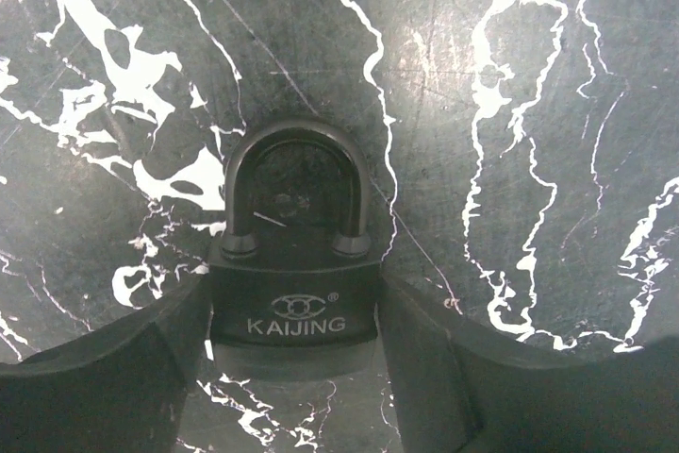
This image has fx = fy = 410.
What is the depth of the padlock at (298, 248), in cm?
12.7
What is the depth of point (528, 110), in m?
0.119
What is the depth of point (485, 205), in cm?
13.8
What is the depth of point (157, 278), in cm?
15.0
